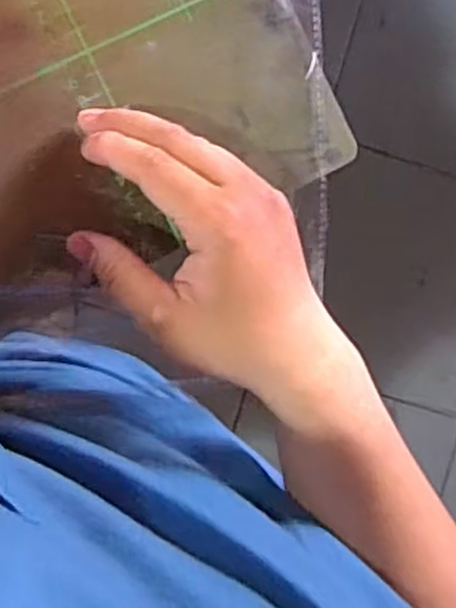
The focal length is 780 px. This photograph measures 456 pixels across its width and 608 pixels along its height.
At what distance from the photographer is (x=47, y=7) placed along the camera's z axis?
13.44 inches

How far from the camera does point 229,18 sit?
0.362 meters

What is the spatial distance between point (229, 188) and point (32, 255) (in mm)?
103

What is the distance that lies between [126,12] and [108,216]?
96 mm

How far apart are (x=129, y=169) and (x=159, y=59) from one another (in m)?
0.075

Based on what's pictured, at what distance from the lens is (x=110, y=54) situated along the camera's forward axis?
35.0 centimetres

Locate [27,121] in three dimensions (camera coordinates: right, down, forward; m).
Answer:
(-0.091, -0.084, 0.344)

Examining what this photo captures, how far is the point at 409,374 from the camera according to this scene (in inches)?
59.65

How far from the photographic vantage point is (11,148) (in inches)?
13.49

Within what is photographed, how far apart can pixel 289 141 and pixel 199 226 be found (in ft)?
0.297

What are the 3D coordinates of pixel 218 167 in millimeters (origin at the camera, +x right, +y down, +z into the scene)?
(-4, -56, 317)

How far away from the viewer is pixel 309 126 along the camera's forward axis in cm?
37.5

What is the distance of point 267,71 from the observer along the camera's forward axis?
1.216ft

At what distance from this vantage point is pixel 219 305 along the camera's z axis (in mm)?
308

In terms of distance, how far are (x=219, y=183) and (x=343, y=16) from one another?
1.271 metres

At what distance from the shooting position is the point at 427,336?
149.6 cm

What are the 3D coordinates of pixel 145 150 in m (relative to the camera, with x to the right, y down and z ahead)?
(-0.034, -0.062, 0.311)
